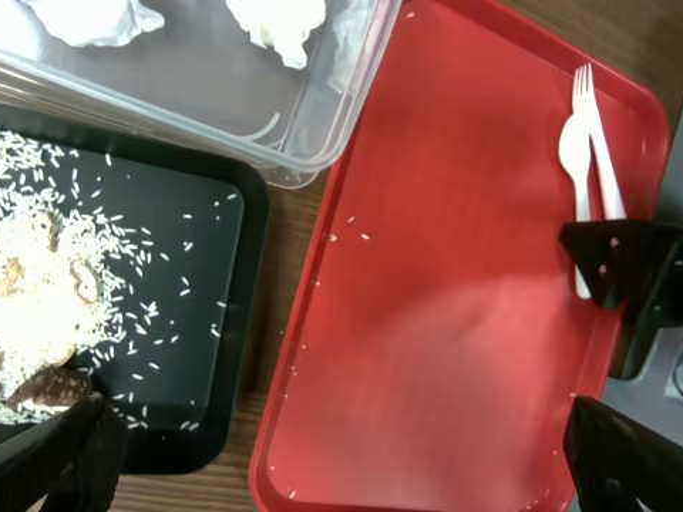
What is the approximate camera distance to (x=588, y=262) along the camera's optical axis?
0.341 metres

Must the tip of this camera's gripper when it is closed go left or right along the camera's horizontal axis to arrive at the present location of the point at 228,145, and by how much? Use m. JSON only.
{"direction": "left", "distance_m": 0.070}

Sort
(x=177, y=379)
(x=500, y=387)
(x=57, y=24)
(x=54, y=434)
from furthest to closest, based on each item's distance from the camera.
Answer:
1. (x=500, y=387)
2. (x=177, y=379)
3. (x=57, y=24)
4. (x=54, y=434)

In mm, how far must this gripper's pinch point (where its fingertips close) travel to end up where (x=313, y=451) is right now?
263

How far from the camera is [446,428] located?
372mm

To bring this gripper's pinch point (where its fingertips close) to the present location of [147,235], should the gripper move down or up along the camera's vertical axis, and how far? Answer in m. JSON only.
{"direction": "up", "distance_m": 0.047}

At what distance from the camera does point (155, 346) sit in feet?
0.955

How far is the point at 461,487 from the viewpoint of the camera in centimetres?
38.2

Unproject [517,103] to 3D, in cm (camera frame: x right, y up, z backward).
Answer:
(14.2, 12.3, -36.9)

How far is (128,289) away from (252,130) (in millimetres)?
126

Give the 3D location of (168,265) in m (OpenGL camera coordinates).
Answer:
(-0.108, -0.006, -0.290)

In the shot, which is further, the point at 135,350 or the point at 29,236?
the point at 135,350

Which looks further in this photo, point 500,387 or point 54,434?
point 500,387

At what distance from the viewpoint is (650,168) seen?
0.415 meters

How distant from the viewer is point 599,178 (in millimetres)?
398

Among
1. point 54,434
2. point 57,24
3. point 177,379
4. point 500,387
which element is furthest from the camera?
point 500,387

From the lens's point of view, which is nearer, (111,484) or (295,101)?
(111,484)

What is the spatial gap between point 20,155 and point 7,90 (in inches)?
1.39

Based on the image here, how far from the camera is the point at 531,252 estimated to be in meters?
0.386

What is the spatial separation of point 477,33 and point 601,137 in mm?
141

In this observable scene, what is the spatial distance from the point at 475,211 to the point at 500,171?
39 mm

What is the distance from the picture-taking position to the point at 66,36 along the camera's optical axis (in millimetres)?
253

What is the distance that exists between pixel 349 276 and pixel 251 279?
0.073 m

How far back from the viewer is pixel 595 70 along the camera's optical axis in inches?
14.98

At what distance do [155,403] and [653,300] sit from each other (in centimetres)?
32.5

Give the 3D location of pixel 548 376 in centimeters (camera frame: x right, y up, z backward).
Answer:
(18.3, -10.6, -40.4)

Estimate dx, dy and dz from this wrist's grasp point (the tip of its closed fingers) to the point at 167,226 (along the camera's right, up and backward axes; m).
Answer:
(-0.108, 0.052, -0.193)
